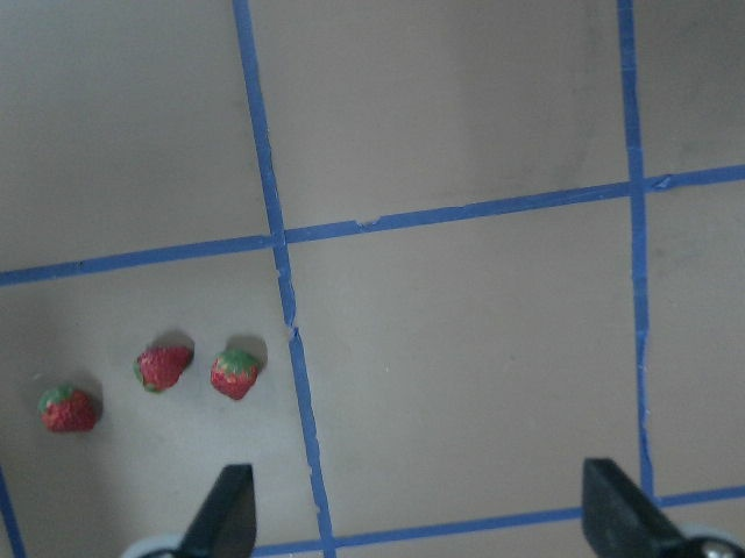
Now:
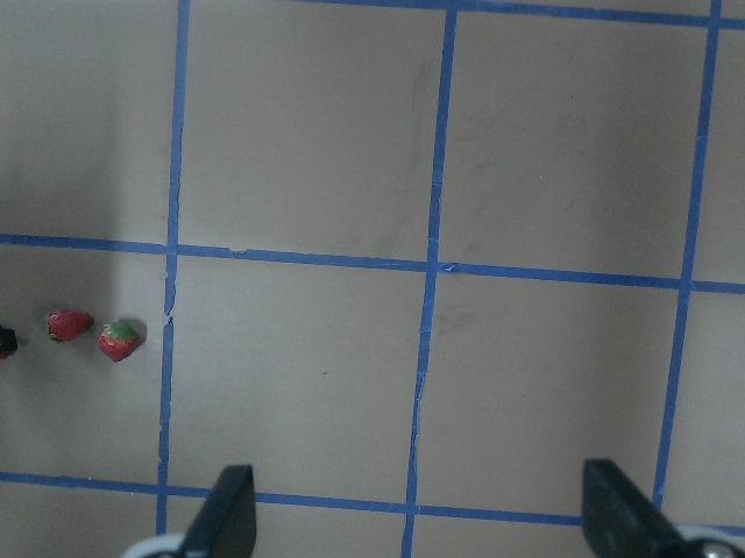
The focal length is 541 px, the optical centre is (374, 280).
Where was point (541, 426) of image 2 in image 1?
out of view
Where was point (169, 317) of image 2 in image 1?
[293, 329]
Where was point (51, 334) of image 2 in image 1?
[148, 384]
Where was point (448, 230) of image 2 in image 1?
[653, 131]
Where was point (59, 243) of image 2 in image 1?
[126, 261]
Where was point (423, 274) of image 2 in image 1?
[626, 200]
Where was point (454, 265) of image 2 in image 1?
[668, 178]
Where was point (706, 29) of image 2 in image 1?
out of view
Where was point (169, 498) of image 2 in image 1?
[338, 551]
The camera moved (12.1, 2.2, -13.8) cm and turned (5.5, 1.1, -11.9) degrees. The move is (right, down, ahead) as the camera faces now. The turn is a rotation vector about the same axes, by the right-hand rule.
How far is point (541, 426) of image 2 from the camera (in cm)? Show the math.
Match in image 1: out of view, so can't triangulate
Depth by eye ≈ 51.7 cm
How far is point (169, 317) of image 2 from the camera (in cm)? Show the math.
Match in image 1: (293, 329)
Lens distortion: small
With the camera's turn undone = (293, 329) rotated by (-5.5, -1.1, 11.9) degrees = (267, 363)
Shift in x = 267 − 169 = 98 px
Pixels from centre = 267 − 374 = -107 px
Depth = (focal length × move right − pixels from centre × move ahead) / shift = (541 × 12.1 − (-107) × (-13.8)) / 98 = (6546.1 − 1476.6) / 98 = 5069.5 / 98 = 51.7 cm
